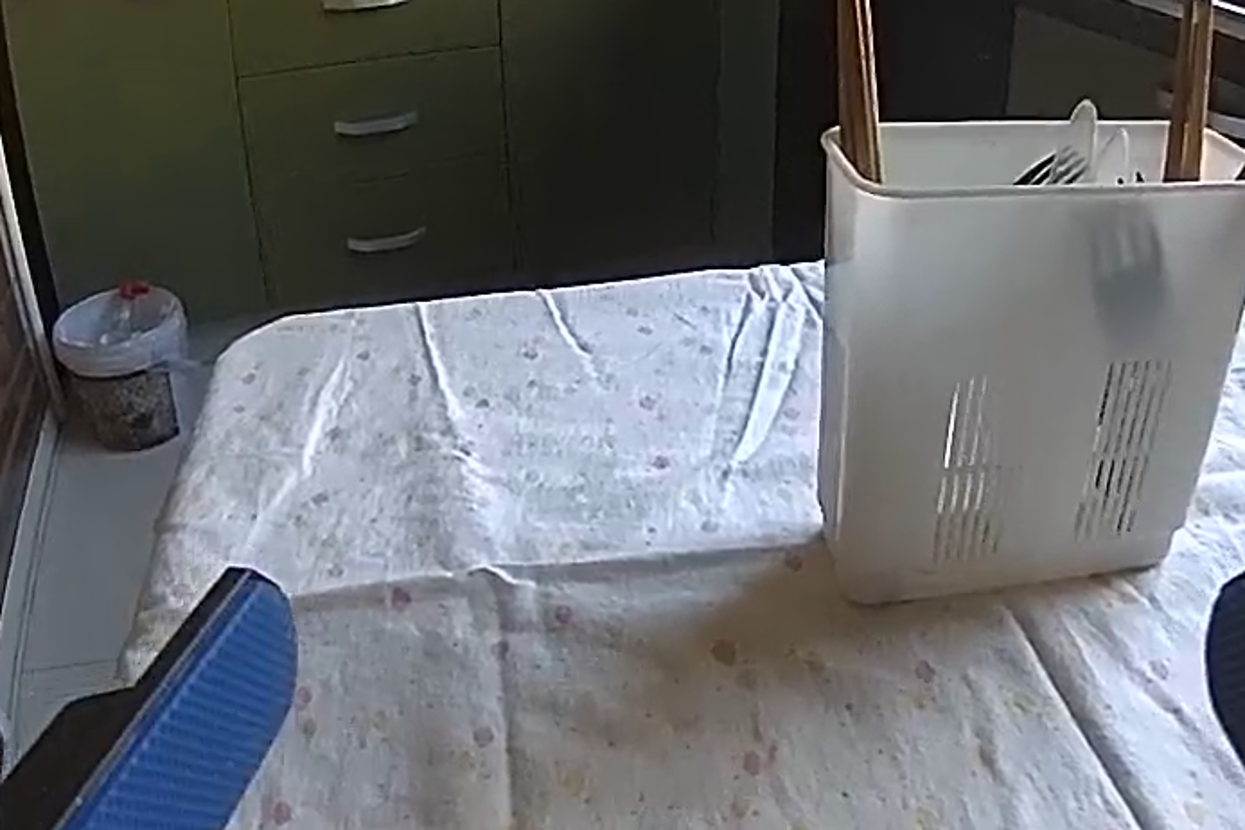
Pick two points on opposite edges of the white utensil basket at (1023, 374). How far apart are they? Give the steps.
Actual size ≈ 16.4 cm
Opposite edges: (1048, 123), (1048, 579)
Size in the image = 579 - 123 = 456 px
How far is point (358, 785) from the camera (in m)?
0.294
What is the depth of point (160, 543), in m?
0.389
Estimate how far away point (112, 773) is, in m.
0.072
